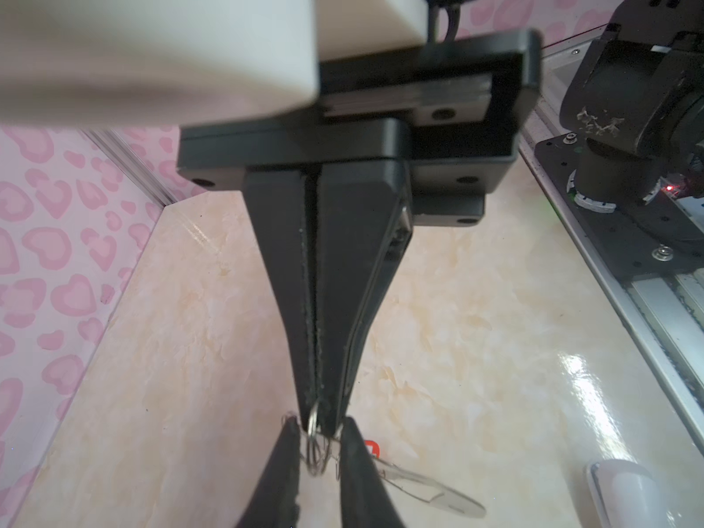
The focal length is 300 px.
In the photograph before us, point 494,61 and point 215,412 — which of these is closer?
point 494,61

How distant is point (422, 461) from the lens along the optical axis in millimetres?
265

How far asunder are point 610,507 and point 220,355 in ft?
1.26

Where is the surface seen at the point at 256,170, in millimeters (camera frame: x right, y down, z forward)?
(-28, -25, 83)

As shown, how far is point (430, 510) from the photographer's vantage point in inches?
9.68

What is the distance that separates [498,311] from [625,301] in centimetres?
9.9

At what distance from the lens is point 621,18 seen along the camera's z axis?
0.822ft

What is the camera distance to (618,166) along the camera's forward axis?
300mm

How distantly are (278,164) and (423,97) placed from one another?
0.130ft

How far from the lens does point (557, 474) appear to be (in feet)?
0.79

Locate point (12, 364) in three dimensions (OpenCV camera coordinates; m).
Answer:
(-0.502, 0.140, 0.378)

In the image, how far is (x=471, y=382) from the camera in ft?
0.95

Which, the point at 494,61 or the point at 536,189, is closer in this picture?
the point at 494,61

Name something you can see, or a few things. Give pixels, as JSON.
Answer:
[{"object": "wire ring", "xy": [310, 423]}]

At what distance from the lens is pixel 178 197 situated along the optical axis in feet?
2.33

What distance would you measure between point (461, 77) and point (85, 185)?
28.44 inches

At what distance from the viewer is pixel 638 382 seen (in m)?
0.26

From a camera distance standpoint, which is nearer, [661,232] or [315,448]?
[315,448]
